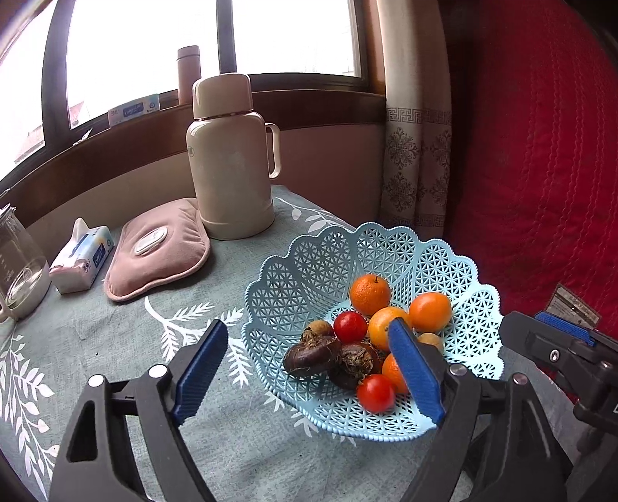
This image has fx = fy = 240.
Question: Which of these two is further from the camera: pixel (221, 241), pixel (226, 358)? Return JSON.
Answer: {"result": "pixel (221, 241)"}

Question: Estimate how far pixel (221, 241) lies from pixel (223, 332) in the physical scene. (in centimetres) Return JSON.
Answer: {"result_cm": 26.8}

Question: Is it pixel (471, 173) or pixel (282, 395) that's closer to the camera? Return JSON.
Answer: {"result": "pixel (282, 395)"}

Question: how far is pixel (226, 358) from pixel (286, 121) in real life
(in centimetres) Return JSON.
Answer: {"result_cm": 59.4}

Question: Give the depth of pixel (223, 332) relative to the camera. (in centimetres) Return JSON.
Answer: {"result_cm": 10.0}

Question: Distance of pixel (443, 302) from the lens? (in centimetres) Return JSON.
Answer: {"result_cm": 18.7}

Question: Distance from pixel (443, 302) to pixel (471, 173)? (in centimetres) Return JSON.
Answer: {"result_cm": 82.1}

